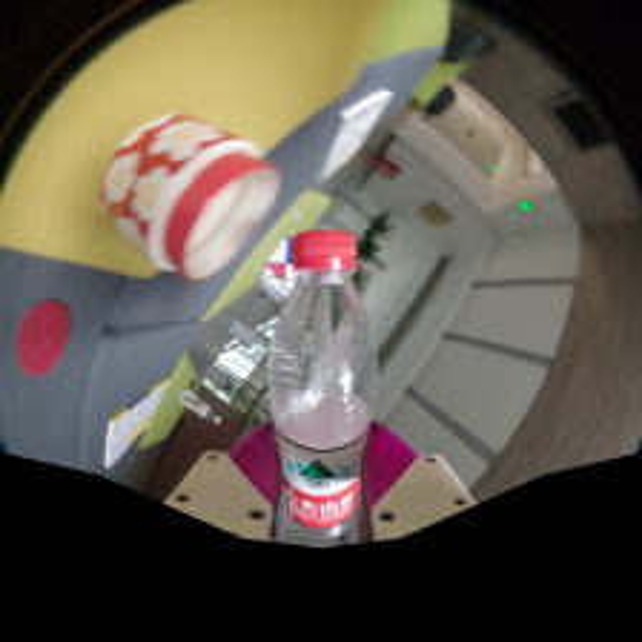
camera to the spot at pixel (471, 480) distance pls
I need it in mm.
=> Its depth is about 1941 millimetres.
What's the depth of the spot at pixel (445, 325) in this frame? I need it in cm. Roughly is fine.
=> Looks like 431 centimetres.
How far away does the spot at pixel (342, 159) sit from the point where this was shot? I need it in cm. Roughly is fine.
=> Roughly 73 centimetres from the viewpoint.
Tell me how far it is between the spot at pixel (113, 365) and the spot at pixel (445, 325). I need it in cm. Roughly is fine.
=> Best guess: 482 centimetres.
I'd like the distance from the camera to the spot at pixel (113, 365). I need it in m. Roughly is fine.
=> Looks like 0.31 metres.
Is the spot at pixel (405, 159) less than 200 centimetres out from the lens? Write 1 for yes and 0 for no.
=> 0
